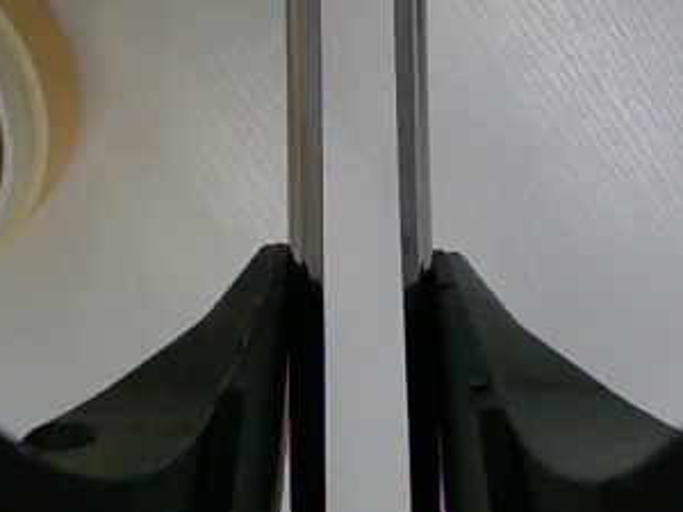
Q1. Find the distance between the point at (17,276) and the camera. In centimetres, please. Tell me briefly.
A1. The point at (17,276) lies at roughly 33.9 cm from the camera.

Q2. what is distance of the point at (542,376) to the camera
In centimetres, please. Tell me briefly.
A2. The estimated depth of the point at (542,376) from the camera is 9.2 cm.

Q3. Looking from the camera, how much further away is the point at (461,362) than the point at (71,440) in centimetres? Tell me briefly.
A3. The extra depth of the point at (461,362) over the point at (71,440) is 2.5 cm.

Q4. Check whether the distance from the camera to the point at (167,53) exceeds 63 cm.
A4. no

Q5. Say the depth of the point at (112,321). In centimetres, please. Tell me briefly.
A5. The point at (112,321) appears at a camera distance of 34.5 cm.

Q6. What is the depth value of the point at (675,321) in centimetres? Tell me briefly.
A6. The distance between the lens and the point at (675,321) is 33.2 cm.

